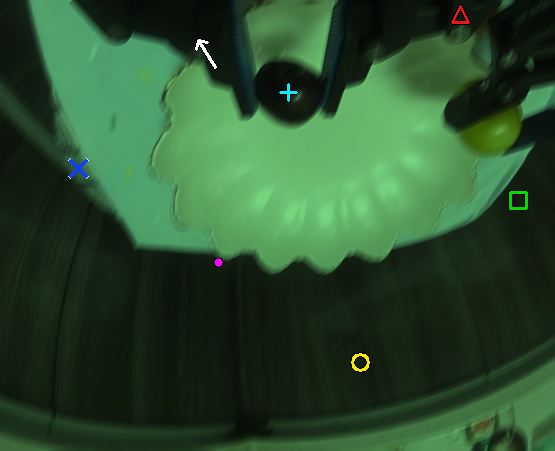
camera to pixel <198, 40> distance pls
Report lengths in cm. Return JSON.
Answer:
{"estimate_cm": 6.0}
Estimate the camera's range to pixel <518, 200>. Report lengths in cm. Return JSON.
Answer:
{"estimate_cm": 41.3}
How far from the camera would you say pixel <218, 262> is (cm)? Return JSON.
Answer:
{"estimate_cm": 61.0}
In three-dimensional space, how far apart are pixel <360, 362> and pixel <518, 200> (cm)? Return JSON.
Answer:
{"estimate_cm": 43.2}
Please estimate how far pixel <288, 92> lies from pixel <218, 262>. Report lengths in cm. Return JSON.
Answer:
{"estimate_cm": 55.0}
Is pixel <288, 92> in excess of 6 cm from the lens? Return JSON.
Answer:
{"estimate": true}
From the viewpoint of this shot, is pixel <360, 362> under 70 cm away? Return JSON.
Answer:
{"estimate": true}
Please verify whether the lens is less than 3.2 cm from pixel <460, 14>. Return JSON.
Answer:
{"estimate": false}
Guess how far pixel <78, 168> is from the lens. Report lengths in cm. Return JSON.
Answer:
{"estimate_cm": 25.4}
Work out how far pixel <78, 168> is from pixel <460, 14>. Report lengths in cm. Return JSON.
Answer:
{"estimate_cm": 33.8}
